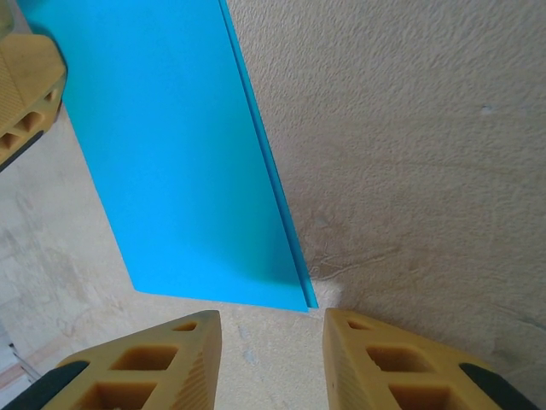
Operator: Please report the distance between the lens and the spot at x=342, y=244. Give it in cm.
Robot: 8.5 cm
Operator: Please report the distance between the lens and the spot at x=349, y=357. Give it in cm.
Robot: 6.7 cm
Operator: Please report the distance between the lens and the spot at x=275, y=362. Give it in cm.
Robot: 12.2 cm
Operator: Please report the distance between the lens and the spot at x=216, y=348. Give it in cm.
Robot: 8.8 cm
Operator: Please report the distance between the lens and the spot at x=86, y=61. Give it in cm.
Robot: 12.1 cm
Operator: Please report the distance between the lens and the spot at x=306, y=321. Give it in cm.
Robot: 10.4 cm
